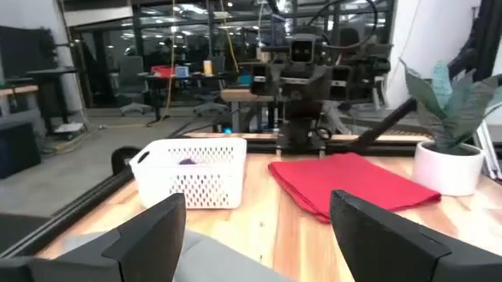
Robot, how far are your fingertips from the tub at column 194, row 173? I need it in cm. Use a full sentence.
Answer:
Distance from the claw tips to the tub at column 194, row 173 is estimated at 34.1 cm.
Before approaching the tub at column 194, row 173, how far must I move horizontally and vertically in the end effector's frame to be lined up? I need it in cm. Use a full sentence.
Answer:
It's 7.0 cm left and 12.3 cm down in the gripper's frame.
